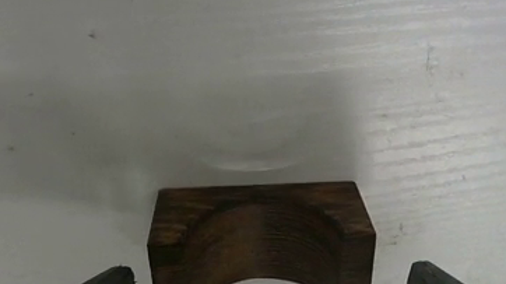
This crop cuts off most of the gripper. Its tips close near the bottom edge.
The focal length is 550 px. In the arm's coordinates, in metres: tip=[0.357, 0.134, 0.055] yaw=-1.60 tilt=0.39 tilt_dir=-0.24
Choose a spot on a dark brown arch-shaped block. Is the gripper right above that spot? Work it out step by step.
Dark brown arch-shaped block: at (305, 234)
Where the gripper would land: (269, 255)
Gap right in the picture ≈ 0.010 m
Gap up in the picture ≈ 0.007 m
Picture right, in the arm's axes = (cos(yaw), sin(yaw)) = (cos(-1.60), sin(-1.60)) = (-0.029, -1.000)
Picture up, in the arm's axes = (-sin(yaw), cos(yaw)) = (1.000, -0.029)
Move = gap right × picture right + gap up × picture up = 0.010 × (-0.029, -1.000) + 0.007 × (1.000, -0.029) = (0.007, -0.010) m
New position = tip + move = (0.357, 0.134) + (0.007, -0.010) = (0.364, 0.124) m
Length of the move = √(0.007² + (-0.010)²) = 0.012 m
Lined up (within 0.02 m)? 0.012 < 0.02, so yes
